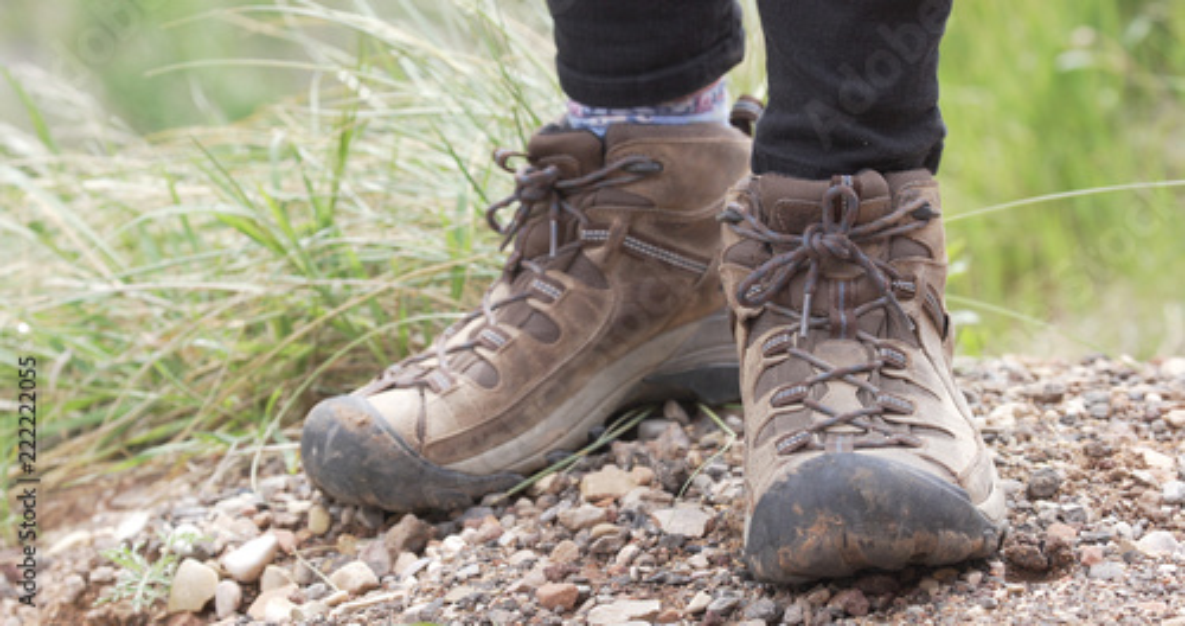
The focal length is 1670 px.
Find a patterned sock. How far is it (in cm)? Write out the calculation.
Location: (655, 115)
Edges: (567, 119), (726, 103)
Size in the image = sqrt((726 - 567)^2 + (119 - 103)^2) = 160 px
Actual size: about 7.9 cm
Depth = focal length * actual size / size in the image = 1670 * 7.9 / 160 = 82.5 cm
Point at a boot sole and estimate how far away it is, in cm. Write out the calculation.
Location: (425, 484)
Edges: (311, 480), (733, 361)
Size in the image = sqrt((733 - 311)^2 + (480 - 361)^2) = 438 px
Actual size: about 20.8 cm
Depth = focal length * actual size / size in the image = 1670 * 20.8 / 438 = 79.3 cm
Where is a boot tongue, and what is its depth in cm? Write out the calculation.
Location: (809, 200)
Edges: (759, 205), (887, 193)
Size in the image = sqrt((887 - 759)^2 + (205 - 193)^2) = 129 px
Actual size: about 5.4 cm
Depth = focal length * actual size / size in the image = 1670 * 5.4 / 129 = 69.9 cm
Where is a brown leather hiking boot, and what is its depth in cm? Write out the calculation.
Location: (553, 323)
Edges: (363, 503), (747, 143)
Size in the image = sqrt((747 - 363)^2 + (503 - 143)^2) = 526 px
Actual size: about 25.5 cm
Depth = focal length * actual size / size in the image = 1670 * 25.5 / 526 = 81.0 cm
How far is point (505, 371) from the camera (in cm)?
79.7
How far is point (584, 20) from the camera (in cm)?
78.6
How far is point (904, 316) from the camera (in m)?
0.704
